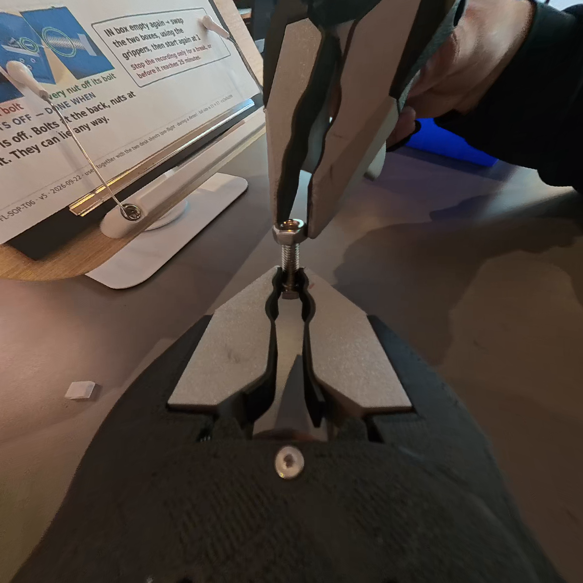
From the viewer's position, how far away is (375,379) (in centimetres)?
7.1

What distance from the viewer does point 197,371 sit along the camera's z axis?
0.07 m

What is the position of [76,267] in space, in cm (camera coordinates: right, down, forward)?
(-13.7, -1.5, 15.5)

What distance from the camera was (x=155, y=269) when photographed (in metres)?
0.26

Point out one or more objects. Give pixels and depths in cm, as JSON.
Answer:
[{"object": "instruction sheet", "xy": [94, 110], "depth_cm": 16.7}, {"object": "small white block", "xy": [80, 389], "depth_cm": 18.2}, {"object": "hex nut", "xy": [289, 232], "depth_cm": 12.0}, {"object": "grey table", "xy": [441, 315], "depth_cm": 19.7}, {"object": "silver bolt", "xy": [288, 256], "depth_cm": 12.7}]

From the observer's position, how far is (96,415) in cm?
17.4

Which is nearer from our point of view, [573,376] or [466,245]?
[573,376]

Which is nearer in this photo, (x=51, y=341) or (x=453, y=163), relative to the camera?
(x=51, y=341)

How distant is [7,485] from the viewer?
0.503ft

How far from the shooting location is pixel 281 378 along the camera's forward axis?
179 millimetres

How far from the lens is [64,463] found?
15.8cm

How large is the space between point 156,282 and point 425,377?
25.4 centimetres

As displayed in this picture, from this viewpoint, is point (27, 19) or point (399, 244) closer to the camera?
point (27, 19)

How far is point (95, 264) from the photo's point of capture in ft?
0.53

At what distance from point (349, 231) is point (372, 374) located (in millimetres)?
222

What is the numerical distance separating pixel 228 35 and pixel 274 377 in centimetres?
31.9

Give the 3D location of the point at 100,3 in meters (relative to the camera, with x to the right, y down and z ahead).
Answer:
(-0.135, -0.203, 0.172)

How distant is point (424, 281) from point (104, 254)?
25.2 centimetres
